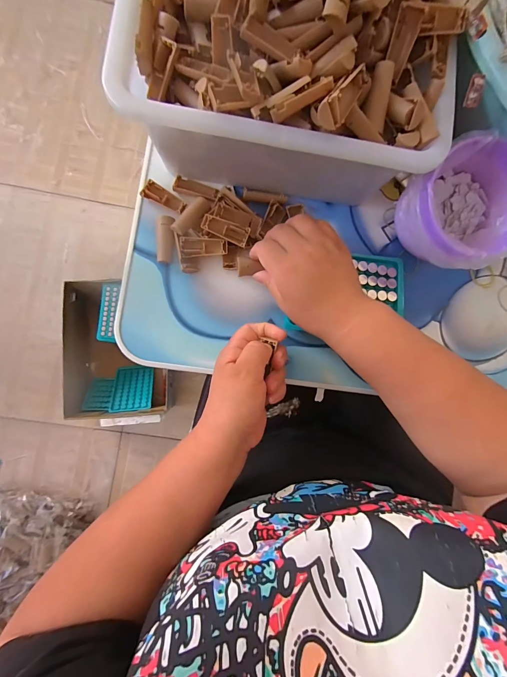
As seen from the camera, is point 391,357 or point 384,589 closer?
point 384,589

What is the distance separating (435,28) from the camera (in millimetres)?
259

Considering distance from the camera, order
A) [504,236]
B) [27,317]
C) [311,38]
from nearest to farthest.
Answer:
[311,38] < [504,236] < [27,317]

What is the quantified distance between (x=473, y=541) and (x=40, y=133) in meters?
1.251

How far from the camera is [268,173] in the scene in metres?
0.322

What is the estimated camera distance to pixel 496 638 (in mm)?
164

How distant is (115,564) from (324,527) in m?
0.159

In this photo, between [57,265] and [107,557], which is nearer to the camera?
[107,557]

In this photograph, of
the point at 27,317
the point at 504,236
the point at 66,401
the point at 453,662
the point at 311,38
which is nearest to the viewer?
the point at 453,662

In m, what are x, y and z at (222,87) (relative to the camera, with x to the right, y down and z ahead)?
(-0.025, -0.202, 0.252)

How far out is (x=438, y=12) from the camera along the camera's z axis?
25.4 centimetres

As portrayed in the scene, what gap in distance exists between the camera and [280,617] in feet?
0.563

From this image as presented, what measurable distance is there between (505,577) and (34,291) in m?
1.013

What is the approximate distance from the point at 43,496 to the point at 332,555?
0.829m

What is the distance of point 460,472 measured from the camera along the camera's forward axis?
276 millimetres

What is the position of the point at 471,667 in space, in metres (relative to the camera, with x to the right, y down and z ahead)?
(0.111, 0.167, 0.159)

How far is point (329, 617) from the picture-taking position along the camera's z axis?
0.178 metres

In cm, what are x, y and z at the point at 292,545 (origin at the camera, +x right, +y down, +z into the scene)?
(2.5, 13.3, 20.1)

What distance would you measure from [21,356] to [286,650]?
3.027 feet

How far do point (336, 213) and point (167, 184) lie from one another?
0.650ft

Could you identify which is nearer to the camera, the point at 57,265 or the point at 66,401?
the point at 66,401

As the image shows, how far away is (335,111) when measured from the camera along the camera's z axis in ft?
0.778

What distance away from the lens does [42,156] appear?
887 mm
